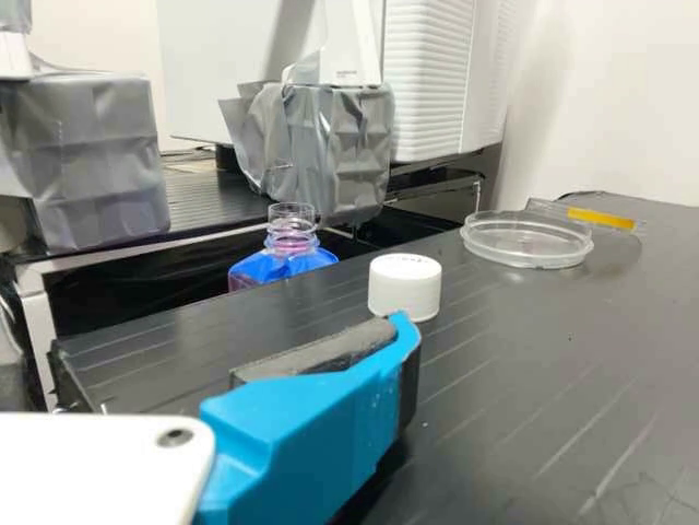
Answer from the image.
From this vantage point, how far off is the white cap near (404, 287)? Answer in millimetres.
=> Roughly 243 millimetres.
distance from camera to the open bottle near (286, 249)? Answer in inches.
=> Roughly 13.2 inches.
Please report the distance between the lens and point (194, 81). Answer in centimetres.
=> Roughly 62.4 centimetres.
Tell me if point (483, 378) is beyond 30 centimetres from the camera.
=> No.
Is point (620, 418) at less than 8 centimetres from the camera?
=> No.
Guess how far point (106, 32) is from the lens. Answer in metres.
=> Roughly 0.917 metres.
